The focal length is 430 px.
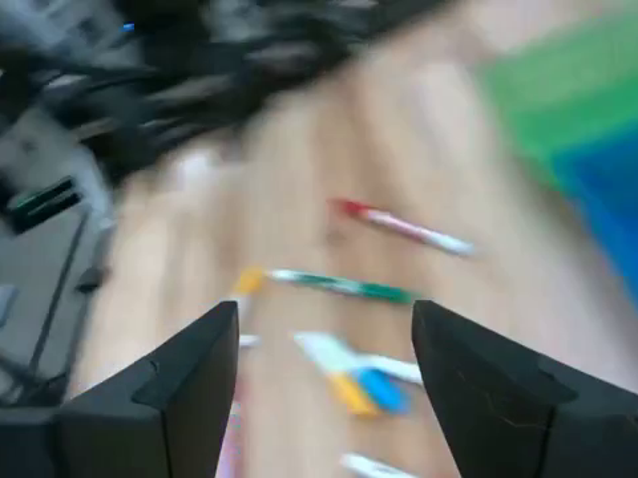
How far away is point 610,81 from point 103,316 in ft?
1.836

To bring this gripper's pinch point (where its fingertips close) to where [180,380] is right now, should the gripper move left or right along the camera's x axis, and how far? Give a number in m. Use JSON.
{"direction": "left", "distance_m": 0.023}

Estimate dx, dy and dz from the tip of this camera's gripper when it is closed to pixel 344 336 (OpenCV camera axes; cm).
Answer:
(1.8, 5.8, 23.5)

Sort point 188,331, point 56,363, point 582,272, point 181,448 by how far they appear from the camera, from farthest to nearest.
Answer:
point 56,363, point 582,272, point 188,331, point 181,448

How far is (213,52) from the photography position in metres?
0.275

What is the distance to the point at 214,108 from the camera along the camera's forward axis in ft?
0.968

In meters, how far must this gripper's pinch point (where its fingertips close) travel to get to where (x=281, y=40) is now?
0.230

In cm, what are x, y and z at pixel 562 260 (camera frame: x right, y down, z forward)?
(16.5, 1.5, 30.5)

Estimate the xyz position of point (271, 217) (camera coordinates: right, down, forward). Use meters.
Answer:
(-0.052, -0.024, 0.466)

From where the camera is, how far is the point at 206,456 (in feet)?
0.251

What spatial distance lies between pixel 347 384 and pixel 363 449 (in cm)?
4.3

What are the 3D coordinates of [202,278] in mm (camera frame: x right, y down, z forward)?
(-127, 43, 460)

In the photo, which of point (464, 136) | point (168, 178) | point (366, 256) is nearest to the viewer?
point (366, 256)

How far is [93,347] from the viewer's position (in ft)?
1.570

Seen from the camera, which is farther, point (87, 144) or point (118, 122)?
point (87, 144)

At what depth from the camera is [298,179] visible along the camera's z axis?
1.579 feet

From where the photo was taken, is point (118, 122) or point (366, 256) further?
point (366, 256)

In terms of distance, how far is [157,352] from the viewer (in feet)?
0.245

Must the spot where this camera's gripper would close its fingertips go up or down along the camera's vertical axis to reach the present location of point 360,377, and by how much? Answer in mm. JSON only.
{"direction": "down", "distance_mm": 80}

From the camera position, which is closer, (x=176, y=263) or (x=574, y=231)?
(x=574, y=231)

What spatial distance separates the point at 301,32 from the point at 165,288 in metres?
0.319

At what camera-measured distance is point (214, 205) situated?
527 mm

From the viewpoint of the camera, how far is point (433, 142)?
0.422 metres

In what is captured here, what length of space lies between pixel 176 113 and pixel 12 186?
1.952ft

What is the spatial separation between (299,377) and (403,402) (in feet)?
0.282

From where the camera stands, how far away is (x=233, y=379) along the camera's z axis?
0.094 metres

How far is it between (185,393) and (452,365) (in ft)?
0.169
